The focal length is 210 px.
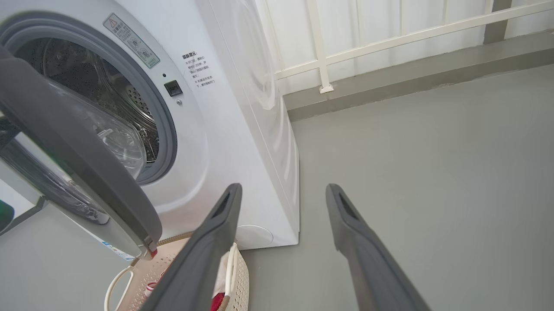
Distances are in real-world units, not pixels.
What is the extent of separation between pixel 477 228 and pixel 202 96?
25.32 inches

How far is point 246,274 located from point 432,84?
1150 millimetres

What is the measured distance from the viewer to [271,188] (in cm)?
45.0

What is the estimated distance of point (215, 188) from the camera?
45.8 centimetres

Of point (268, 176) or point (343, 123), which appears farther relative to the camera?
point (343, 123)

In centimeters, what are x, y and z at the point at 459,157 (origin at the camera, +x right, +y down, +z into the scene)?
(56.4, 1.1, 63.6)

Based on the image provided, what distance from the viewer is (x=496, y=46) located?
0.98 metres

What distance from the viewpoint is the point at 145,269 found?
541 millimetres

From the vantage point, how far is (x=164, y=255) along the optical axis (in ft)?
1.86

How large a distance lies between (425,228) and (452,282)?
0.418ft

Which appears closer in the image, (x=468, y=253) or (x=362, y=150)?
(x=468, y=253)

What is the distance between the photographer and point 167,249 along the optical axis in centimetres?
56.3

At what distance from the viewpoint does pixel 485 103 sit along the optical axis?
784 millimetres

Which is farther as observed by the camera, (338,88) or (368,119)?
(338,88)

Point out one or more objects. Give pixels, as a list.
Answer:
- steel drum (87,87)

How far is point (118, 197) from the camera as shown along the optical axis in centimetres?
21.8

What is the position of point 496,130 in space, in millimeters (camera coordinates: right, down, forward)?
(720, -76, 661)

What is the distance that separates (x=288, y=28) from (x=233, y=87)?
3.072 feet
